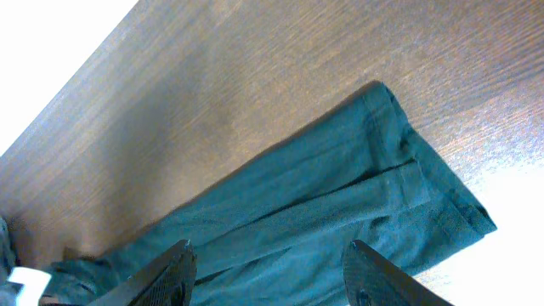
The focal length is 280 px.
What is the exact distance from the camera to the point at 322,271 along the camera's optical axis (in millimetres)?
344

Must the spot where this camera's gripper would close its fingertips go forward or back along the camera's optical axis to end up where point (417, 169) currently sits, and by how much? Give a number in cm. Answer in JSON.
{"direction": "forward", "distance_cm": 20.5}

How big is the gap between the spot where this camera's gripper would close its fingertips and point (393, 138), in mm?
261

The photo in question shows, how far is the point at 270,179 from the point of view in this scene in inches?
14.66

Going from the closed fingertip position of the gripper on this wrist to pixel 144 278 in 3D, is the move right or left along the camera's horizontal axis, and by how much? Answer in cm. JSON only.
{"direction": "left", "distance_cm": 2.9}

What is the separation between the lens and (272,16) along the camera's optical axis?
37.0 cm

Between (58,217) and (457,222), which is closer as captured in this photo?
(457,222)

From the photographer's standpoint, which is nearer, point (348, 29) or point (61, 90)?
point (348, 29)

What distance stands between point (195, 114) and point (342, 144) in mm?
227

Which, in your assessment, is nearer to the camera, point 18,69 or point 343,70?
point 343,70

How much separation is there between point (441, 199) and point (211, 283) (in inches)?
13.03

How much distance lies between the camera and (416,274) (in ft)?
0.991

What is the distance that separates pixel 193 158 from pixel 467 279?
37.3 cm

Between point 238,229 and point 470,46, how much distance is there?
0.351 meters

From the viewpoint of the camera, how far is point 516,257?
0.875 feet

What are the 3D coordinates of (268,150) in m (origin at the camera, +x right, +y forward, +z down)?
(-0.002, 0.374, -0.003)

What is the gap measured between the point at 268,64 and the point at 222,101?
86mm

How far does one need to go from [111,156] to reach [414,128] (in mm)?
491

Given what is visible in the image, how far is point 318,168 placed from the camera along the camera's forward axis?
0.346 meters

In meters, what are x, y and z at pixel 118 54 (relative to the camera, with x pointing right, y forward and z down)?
(-0.271, 0.492, -0.175)

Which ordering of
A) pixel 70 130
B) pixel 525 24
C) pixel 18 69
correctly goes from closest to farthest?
pixel 525 24 → pixel 18 69 → pixel 70 130

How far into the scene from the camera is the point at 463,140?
0.929 feet

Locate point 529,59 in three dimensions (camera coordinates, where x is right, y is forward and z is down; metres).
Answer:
(0.248, 0.261, -0.089)

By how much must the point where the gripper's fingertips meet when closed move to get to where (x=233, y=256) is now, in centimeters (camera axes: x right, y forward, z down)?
(-5.2, 30.1, 11.5)

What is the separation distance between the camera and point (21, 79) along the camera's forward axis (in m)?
0.502

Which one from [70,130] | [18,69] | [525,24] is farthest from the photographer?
[70,130]

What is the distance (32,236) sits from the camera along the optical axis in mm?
609
